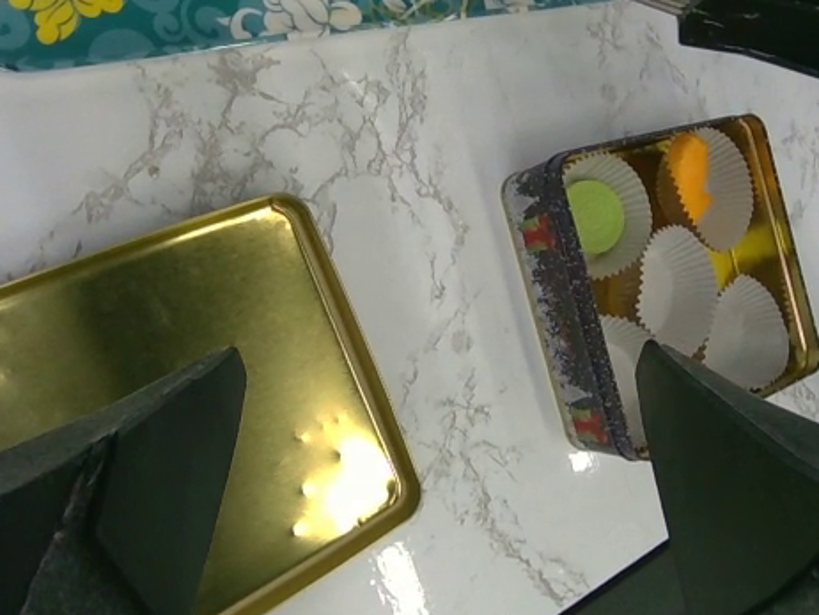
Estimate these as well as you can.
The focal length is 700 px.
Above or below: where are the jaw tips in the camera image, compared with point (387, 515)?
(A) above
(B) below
A
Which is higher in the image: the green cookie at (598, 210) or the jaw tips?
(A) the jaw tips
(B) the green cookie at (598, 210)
B
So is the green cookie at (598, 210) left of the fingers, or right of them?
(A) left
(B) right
B
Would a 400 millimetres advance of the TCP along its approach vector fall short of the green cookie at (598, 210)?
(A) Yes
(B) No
B
